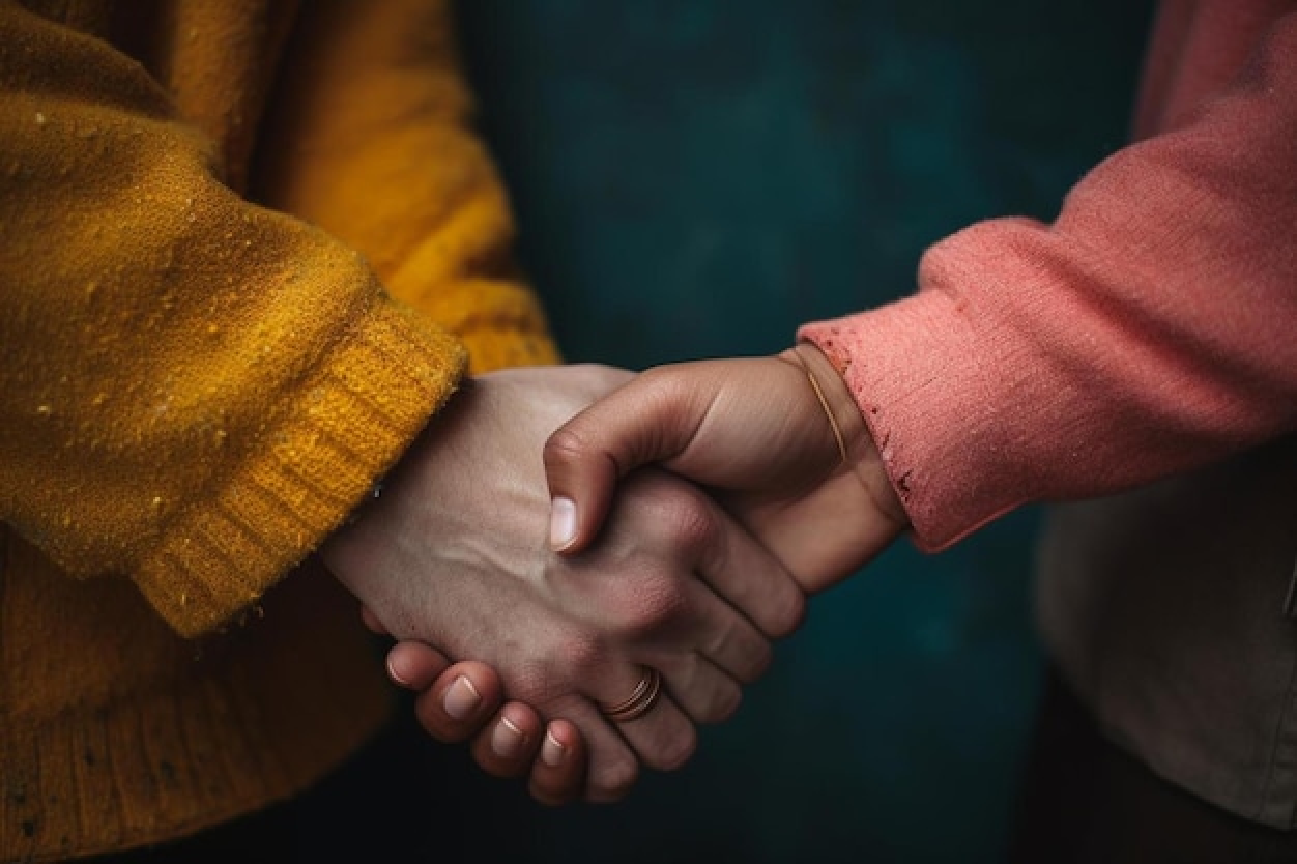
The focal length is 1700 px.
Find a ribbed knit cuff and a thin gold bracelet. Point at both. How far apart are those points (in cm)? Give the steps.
Ribbed knit cuff: at (303, 469), depth ≈ 38.6 cm
Thin gold bracelet: at (823, 405), depth ≈ 42.1 cm
Gap in the image plane ≈ 12.3 cm
Depth gap = 42.1 − 38.6 = 3.5 cm
Total distance = √(gap in the image plane² + depth gap²) = √(12.3² + 3.5²) = 12.8 cm
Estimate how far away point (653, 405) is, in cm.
41.2
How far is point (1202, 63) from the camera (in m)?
0.417
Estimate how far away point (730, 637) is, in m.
0.450
